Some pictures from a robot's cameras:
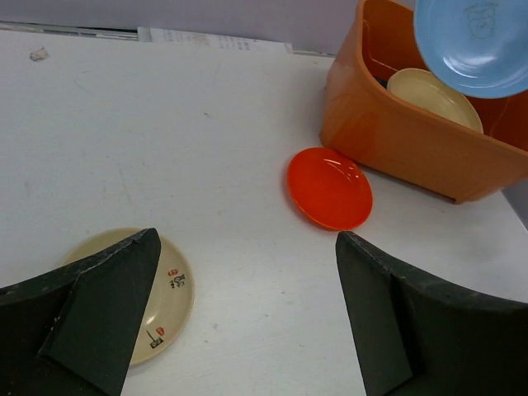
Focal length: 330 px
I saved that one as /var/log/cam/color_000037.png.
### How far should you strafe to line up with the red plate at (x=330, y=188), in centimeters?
12.1 cm to the right

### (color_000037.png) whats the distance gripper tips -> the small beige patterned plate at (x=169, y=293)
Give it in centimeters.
26.7 cm

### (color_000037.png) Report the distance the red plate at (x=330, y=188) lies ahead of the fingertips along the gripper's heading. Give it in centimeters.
26.7 cm

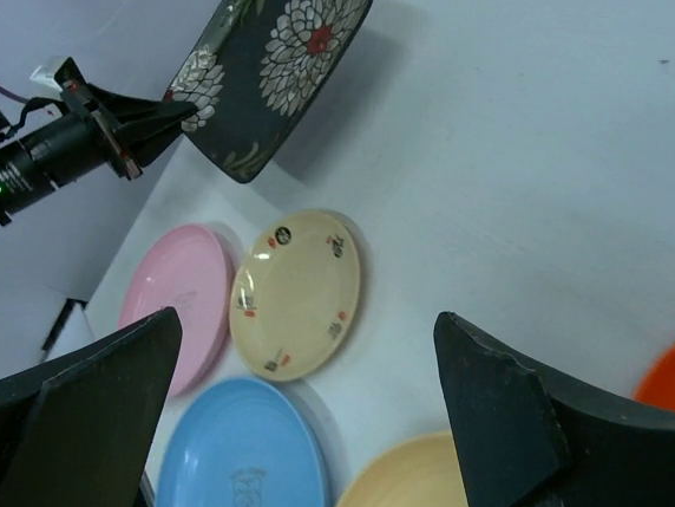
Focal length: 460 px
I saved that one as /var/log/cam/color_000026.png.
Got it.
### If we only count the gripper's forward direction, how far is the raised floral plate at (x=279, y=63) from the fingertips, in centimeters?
32.7 cm

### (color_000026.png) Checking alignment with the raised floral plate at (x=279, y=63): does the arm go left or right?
left

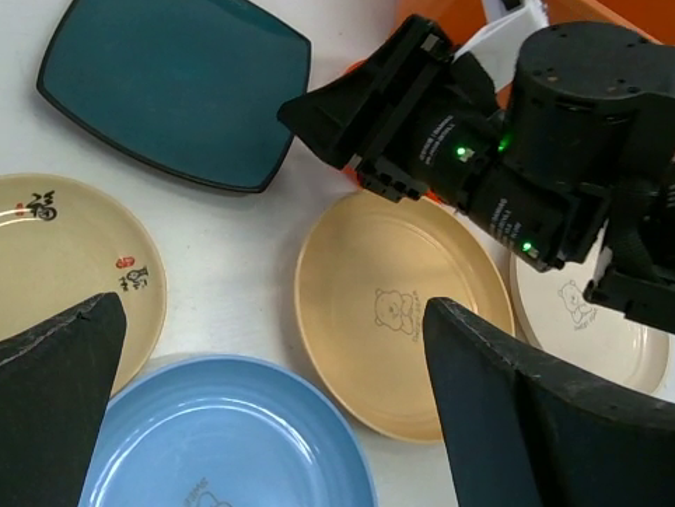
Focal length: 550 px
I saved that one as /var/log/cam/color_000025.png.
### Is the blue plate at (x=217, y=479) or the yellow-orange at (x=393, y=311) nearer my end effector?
the blue plate

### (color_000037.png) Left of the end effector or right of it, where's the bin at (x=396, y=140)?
right

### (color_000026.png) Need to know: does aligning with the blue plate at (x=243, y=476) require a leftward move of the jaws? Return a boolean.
true

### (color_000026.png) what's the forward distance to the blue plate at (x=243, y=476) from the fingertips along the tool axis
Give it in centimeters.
2.9 cm

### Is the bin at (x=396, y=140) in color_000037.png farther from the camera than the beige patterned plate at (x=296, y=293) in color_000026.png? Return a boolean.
true

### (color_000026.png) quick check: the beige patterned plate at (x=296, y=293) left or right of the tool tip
left

